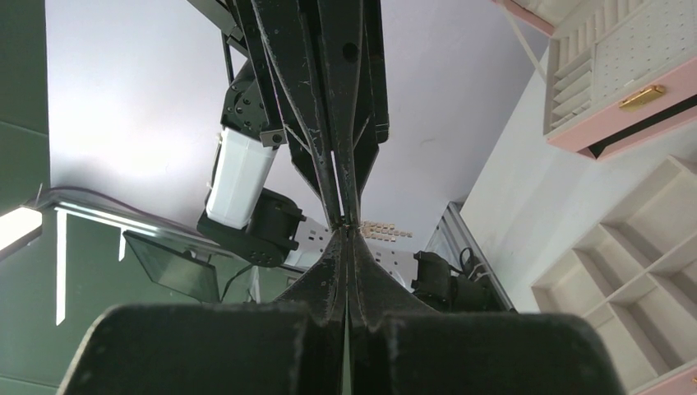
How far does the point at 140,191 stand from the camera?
0.843 meters

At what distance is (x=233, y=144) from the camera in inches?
15.31

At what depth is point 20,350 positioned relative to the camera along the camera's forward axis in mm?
1195

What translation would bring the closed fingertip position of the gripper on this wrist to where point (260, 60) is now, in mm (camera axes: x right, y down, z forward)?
(-46, -89, 36)

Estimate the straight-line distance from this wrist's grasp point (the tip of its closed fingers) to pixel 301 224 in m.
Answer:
0.372

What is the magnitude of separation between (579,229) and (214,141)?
707 millimetres

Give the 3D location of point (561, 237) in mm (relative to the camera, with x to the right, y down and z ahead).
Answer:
(284, 54, 476)

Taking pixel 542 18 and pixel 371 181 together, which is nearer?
pixel 542 18

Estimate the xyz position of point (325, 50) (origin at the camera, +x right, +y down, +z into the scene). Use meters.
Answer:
(-0.011, -0.065, 0.156)

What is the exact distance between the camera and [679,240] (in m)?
0.327

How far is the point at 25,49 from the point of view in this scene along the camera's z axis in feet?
2.677

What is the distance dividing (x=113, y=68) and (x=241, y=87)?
59.7 centimetres

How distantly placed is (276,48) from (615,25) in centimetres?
42.6

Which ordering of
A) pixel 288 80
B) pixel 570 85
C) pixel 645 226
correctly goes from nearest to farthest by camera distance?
pixel 288 80
pixel 645 226
pixel 570 85

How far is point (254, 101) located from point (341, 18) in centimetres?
16.9

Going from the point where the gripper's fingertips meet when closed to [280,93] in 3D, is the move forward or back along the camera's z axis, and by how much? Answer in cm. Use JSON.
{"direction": "forward", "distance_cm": 3.8}

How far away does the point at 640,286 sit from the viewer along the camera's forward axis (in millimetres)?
334

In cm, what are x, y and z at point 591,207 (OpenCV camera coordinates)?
(30.2, 1.3, 44.2)

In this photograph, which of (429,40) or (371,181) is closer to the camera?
(429,40)

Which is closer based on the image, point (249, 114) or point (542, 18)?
point (249, 114)

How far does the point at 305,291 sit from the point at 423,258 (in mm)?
501

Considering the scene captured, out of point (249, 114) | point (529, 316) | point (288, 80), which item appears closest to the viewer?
point (529, 316)

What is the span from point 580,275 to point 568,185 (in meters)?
0.134

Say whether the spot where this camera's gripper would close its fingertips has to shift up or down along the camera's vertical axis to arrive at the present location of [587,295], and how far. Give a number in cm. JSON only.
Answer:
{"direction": "down", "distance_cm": 9.6}

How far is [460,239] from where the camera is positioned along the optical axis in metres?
0.745

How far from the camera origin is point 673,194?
345 mm

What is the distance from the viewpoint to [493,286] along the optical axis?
0.582 m
